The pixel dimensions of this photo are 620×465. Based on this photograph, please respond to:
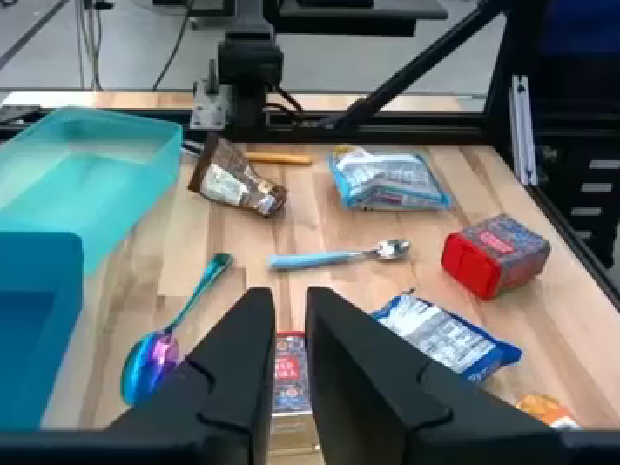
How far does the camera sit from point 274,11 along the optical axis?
118.3 cm

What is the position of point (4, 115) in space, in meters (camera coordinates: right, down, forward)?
(-0.462, -0.176, 0.795)

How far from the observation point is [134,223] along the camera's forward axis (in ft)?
2.077

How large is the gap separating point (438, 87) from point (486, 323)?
2924mm

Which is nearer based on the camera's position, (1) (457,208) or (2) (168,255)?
(2) (168,255)

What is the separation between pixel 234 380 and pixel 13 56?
12.797ft

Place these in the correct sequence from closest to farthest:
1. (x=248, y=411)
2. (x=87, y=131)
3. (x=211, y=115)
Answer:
(x=248, y=411), (x=87, y=131), (x=211, y=115)

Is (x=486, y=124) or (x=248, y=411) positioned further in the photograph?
(x=486, y=124)

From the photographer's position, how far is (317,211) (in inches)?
26.90

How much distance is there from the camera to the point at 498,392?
49.0 centimetres

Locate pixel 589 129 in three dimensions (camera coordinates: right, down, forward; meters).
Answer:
(0.403, -0.151, 0.869)

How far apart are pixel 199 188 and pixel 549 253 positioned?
1.279 feet

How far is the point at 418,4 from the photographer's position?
4.066ft

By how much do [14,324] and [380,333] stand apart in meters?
0.502

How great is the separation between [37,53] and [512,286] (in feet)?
11.844

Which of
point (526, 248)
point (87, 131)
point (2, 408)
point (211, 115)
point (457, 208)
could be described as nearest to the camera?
point (2, 408)

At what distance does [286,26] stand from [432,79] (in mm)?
2385

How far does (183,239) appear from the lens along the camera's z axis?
0.620 meters

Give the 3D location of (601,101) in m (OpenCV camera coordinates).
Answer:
(0.456, -0.207, 0.941)

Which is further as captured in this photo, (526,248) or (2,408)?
(526,248)

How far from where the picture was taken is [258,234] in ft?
2.093

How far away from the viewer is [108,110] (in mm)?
844

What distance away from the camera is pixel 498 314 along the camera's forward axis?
1.857 ft
